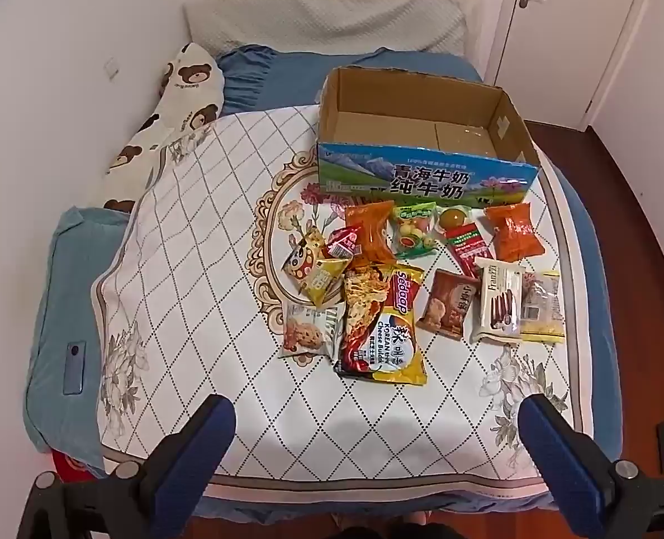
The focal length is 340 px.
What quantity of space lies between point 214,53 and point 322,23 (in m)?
0.607

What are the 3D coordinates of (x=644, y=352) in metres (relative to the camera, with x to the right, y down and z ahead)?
(1.389, 0.353, 1.038)

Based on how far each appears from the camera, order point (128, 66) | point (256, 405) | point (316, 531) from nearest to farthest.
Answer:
point (256, 405) < point (316, 531) < point (128, 66)

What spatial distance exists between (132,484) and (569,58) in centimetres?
231.9

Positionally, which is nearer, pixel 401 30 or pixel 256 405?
pixel 256 405

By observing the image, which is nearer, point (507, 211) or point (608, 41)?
point (507, 211)

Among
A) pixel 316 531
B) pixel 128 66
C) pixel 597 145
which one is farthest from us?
pixel 597 145

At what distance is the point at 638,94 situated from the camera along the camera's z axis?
47.70 inches

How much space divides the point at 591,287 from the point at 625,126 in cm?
209.2

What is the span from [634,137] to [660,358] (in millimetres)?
1325

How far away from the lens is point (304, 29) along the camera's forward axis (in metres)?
1.447

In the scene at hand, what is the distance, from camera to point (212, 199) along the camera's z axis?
34.3 cm

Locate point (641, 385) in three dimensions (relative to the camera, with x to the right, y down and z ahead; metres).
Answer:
(1.315, 0.481, 0.968)

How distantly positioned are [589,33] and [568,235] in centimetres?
196.5

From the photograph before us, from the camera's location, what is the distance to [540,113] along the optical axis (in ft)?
5.779

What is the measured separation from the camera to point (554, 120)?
5.815 feet

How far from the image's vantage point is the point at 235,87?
4.575ft

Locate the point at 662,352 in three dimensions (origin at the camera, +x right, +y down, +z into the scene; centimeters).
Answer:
(153.2, 36.5, 101.9)

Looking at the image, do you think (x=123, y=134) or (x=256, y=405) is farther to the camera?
(x=123, y=134)

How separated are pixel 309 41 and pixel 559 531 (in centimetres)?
236.9

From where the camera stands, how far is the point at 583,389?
0.805ft

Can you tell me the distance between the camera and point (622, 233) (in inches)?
53.91

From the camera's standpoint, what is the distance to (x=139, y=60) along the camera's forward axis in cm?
114.6
